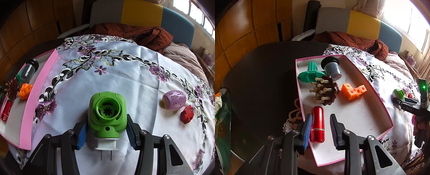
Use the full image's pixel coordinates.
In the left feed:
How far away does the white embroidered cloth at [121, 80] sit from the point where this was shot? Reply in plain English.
From the lens, the white embroidered cloth at [121, 80] is about 6.5 in away.
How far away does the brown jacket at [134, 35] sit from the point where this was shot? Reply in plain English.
From the lens, the brown jacket at [134, 35] is about 16.1 in away.
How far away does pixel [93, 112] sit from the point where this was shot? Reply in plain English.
From the lens, pixel [93, 112] is about 3.6 in away.
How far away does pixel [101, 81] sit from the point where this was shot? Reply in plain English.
From the lens, pixel [101, 81] is about 6.4 in away.
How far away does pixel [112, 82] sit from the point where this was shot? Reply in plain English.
From the lens, pixel [112, 82] is about 6.4 in away.
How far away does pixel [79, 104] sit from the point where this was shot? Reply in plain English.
From the lens, pixel [79, 104] is about 5.3 in away.
